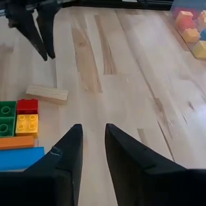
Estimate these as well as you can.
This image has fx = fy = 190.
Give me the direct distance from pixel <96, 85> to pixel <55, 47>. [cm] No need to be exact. Estimated: 14 centimetres.
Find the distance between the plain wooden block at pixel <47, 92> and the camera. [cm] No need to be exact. It's about 33 centimetres away.
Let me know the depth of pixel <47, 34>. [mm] Roughly 273 millimetres from the viewpoint.
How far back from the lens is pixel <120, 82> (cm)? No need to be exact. It's about 39 centimetres away.
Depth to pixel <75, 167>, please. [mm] 63 millimetres from the camera.
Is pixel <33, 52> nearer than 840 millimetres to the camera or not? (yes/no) Yes.
